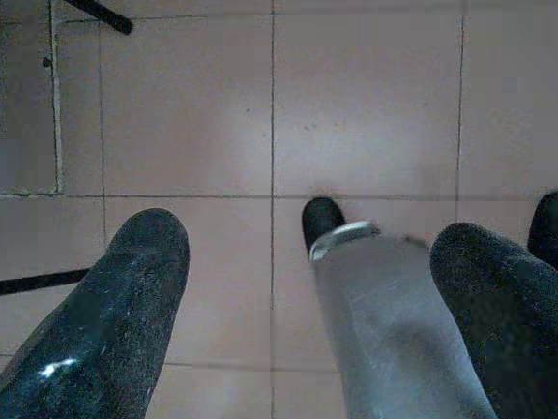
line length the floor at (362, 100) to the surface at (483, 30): 20.2 cm
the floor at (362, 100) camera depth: 59.6 cm
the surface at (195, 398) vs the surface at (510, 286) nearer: the surface at (510, 286)
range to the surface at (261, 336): 64.3 cm
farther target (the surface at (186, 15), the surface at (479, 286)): the surface at (186, 15)
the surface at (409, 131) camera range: 59.2 cm
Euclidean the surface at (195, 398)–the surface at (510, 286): 69.2 cm
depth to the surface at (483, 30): 57.3 cm
